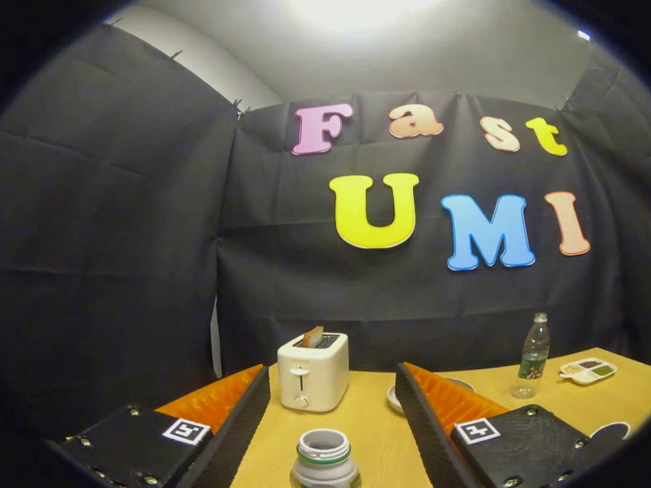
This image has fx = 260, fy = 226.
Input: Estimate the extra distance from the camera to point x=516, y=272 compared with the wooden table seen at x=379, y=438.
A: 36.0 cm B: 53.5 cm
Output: A
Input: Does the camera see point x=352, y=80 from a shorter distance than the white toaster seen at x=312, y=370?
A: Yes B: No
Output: B
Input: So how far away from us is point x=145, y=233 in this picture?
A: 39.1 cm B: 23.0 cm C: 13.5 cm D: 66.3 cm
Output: D
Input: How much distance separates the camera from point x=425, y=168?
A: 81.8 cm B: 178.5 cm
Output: A
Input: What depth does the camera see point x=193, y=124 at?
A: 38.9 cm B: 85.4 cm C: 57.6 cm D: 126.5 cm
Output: B
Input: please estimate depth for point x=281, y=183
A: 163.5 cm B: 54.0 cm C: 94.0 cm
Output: C
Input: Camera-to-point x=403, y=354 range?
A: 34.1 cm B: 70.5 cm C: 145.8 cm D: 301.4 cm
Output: B
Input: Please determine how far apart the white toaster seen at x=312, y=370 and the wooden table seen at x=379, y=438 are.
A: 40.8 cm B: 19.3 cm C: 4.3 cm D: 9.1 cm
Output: B
